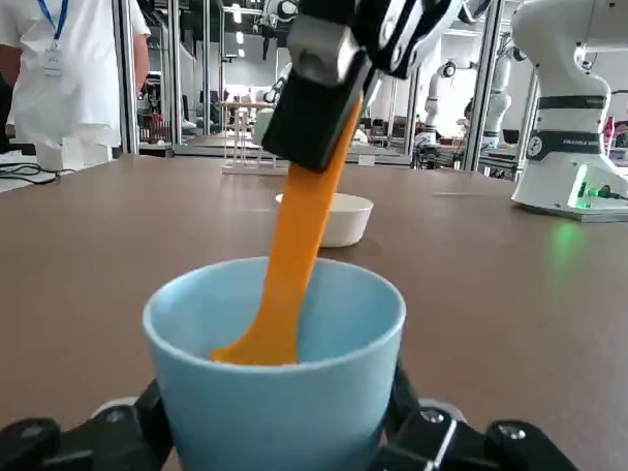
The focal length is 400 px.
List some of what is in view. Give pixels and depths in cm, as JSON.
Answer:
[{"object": "blue cup", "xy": [278, 413], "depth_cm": 8.9}, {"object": "brush", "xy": [289, 284], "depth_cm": 13.8}]

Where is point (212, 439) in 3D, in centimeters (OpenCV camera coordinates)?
(-2.4, 4.9, 9.5)

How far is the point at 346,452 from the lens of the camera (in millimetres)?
100

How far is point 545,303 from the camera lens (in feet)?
1.132

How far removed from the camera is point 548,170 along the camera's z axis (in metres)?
0.733

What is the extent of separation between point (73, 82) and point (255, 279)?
4.191 feet

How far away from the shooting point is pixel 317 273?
15.1 cm

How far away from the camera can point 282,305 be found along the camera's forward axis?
0.459ft

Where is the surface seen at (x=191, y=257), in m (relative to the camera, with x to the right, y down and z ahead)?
(-0.123, 0.022, 0.402)

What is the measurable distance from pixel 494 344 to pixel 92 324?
270 mm

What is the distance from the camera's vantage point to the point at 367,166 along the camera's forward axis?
139.2cm

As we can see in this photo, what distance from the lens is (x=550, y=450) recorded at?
0.089 metres

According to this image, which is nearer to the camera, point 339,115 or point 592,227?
point 339,115

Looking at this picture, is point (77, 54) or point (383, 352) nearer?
point (383, 352)

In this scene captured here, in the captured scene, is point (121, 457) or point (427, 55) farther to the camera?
point (427, 55)

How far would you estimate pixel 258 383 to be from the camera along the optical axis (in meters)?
0.086

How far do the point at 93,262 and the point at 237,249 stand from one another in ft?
0.457

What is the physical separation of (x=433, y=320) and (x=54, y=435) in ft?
0.832
